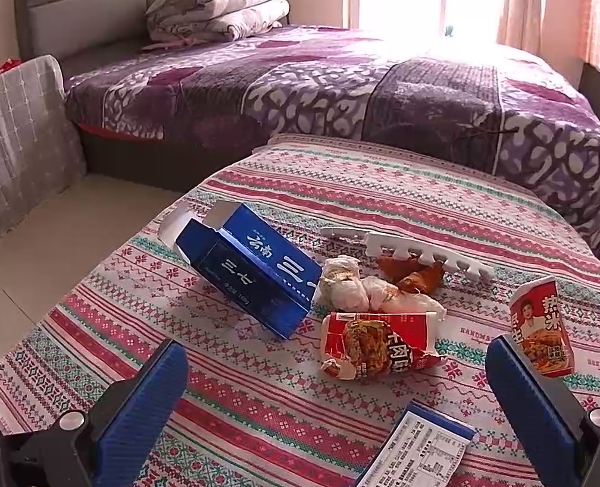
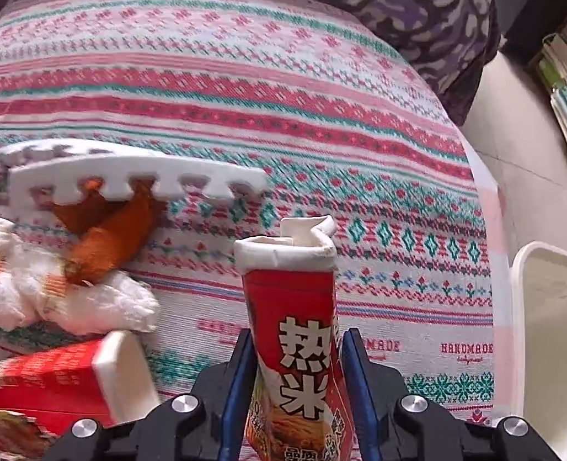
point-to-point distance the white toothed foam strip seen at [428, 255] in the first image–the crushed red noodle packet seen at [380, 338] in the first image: 0.130 m
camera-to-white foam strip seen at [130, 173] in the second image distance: 0.163 m
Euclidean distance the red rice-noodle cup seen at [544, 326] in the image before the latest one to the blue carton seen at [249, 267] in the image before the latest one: 0.255 m
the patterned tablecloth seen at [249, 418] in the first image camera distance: 0.269 m
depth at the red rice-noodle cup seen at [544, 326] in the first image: 0.248 m
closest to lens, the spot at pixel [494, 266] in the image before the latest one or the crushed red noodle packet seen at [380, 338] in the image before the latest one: the crushed red noodle packet seen at [380, 338] in the image before the latest one
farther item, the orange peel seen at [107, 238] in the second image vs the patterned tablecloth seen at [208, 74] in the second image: the patterned tablecloth
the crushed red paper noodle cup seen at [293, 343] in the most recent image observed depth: 0.091 m
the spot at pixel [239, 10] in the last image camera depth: 0.281 m
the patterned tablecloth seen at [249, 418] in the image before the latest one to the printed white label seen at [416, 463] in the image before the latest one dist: 0.133 m
